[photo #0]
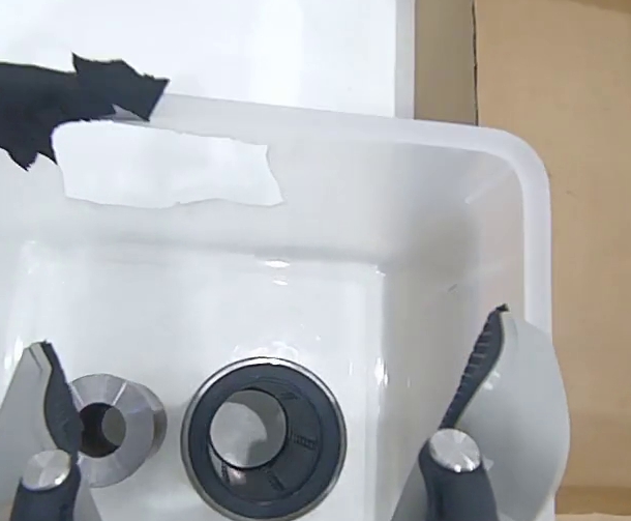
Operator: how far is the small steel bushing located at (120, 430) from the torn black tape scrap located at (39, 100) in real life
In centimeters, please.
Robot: 10.5 cm
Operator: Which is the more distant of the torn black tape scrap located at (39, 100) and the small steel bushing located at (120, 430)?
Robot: the small steel bushing
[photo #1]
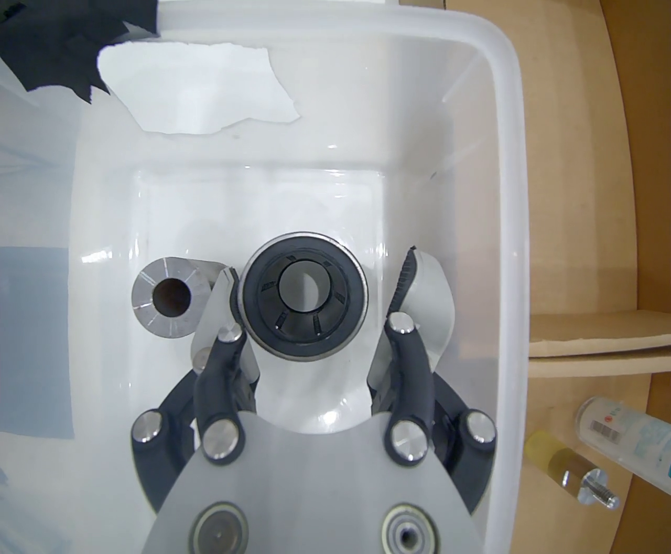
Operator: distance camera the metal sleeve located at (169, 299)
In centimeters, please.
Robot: 11.9 cm
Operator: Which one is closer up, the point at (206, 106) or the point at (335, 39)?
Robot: the point at (335, 39)
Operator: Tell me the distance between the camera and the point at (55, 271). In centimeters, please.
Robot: 15.3 cm
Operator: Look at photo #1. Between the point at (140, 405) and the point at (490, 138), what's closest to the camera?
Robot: the point at (490, 138)
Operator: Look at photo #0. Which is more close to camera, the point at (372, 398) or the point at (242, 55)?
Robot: the point at (372, 398)
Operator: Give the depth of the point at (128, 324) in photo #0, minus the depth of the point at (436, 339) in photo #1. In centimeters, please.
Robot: 12.1 cm
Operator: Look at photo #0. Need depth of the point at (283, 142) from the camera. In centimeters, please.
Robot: 14.9 cm
